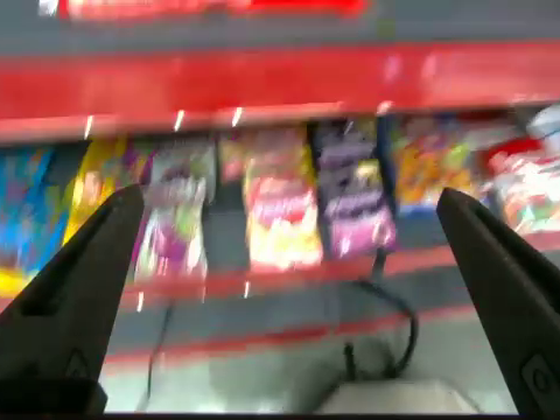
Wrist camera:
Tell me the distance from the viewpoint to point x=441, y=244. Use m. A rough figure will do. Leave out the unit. 0.64
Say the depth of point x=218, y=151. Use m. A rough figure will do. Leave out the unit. 0.66
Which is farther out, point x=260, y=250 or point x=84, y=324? point x=260, y=250
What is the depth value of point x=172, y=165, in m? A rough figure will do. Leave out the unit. 0.64
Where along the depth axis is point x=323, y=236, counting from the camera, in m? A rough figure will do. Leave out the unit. 0.62
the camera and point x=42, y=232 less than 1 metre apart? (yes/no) yes
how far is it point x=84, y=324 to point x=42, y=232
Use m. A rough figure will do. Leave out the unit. 0.56
